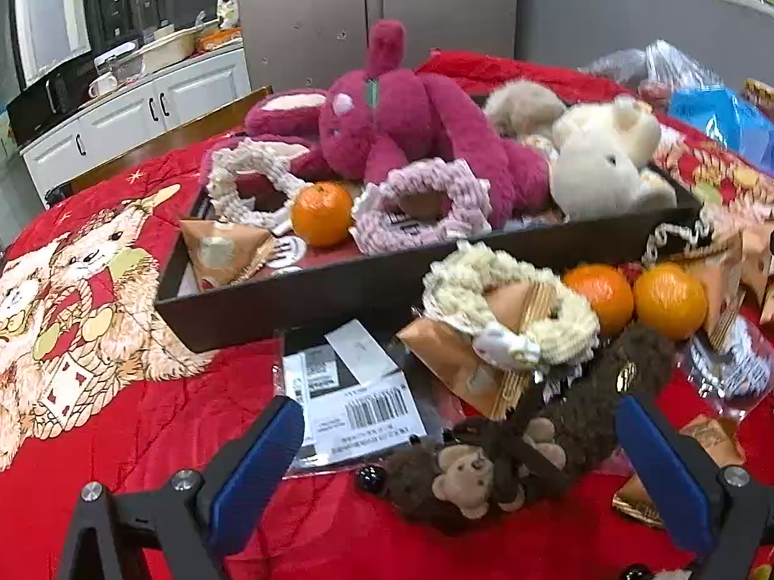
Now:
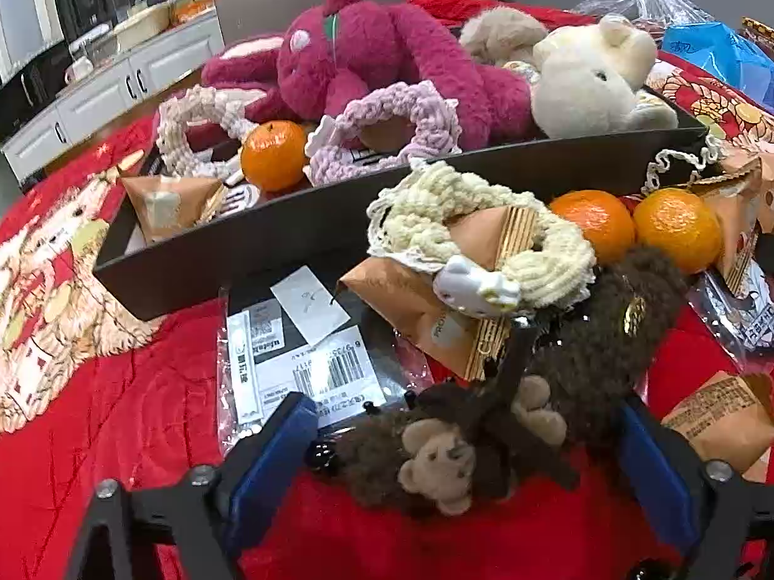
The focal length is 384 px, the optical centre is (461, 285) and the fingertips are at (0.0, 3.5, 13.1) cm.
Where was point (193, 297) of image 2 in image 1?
[248, 336]
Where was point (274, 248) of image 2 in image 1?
[327, 301]
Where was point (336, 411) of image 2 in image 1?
[383, 439]
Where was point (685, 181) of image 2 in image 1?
[679, 252]
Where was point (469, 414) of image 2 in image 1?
[490, 436]
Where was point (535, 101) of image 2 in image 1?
[554, 181]
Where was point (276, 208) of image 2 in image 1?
[332, 269]
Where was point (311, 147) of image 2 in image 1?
[358, 211]
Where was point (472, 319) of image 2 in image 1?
[500, 371]
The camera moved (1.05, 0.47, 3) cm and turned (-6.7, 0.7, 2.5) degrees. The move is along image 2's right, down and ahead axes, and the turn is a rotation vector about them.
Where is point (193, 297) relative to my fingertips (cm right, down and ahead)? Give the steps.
Same point in image 1: (248, 336)
Lens distortion: too large to triangulate
Estimated depth ≈ 13.7 cm
Right of the camera ≈ -11.6 cm
Down from the camera ≈ 0.5 cm
Offset = (right, down, depth) - fingertips = (-11.6, 0.5, 13.7) - (0.0, 3.5, 13.1) = (-11.6, -3.0, 0.6) cm
Is that point where the fingertips would close? no
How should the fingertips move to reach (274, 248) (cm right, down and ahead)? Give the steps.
Same point in image 1: (327, 301)
Lens distortion: too large to triangulate
Estimated depth ≈ 13.6 cm
Right of the camera ≈ -7.3 cm
Down from the camera ≈ -1.4 cm
Offset = (right, down, depth) - fingertips = (-7.3, -1.4, 13.6) - (0.0, 3.5, 13.1) = (-7.3, -4.9, 0.5) cm
Is that point where the fingertips would close? no
